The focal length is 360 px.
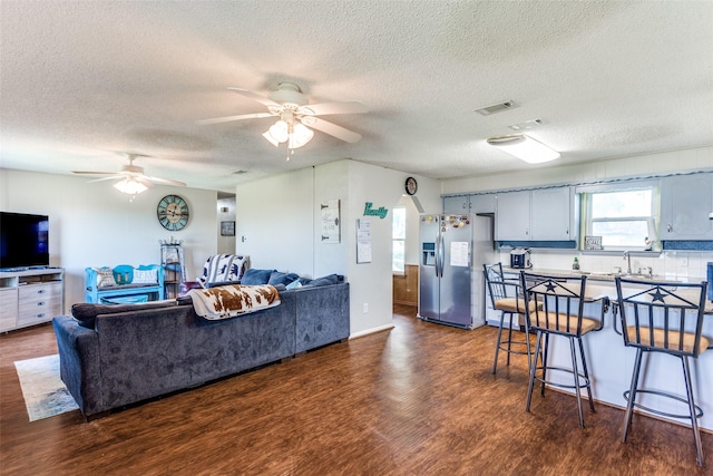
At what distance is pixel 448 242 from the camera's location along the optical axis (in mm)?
5391

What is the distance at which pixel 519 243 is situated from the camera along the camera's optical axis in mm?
5465

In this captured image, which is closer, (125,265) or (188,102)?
(188,102)

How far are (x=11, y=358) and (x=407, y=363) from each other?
4.25 metres

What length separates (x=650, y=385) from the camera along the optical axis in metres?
2.65

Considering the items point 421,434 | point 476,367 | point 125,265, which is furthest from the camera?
point 125,265

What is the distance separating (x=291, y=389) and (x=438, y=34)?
2.86 metres

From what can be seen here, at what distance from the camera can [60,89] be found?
2520 mm

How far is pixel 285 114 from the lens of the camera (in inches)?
93.8

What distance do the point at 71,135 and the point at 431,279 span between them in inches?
189

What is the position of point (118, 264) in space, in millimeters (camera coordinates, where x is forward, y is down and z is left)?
(6332, 470, 4182)

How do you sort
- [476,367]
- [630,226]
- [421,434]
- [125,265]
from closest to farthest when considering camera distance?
[421,434], [476,367], [630,226], [125,265]

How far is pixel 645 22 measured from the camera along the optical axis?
1741 mm

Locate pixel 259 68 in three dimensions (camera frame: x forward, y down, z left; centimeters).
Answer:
(221, -104, 60)

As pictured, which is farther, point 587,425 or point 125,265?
point 125,265

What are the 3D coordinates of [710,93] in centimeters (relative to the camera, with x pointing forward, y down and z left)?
(256, -103, -251)

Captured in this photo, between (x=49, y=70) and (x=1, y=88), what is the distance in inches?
23.1

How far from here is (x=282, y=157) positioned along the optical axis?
15.1ft

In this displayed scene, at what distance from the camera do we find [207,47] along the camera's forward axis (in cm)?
196

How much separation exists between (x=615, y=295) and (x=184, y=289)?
20.0 ft

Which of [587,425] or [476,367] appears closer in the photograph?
[587,425]

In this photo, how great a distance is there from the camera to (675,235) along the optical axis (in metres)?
4.06

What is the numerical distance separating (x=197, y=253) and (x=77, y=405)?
4692 mm
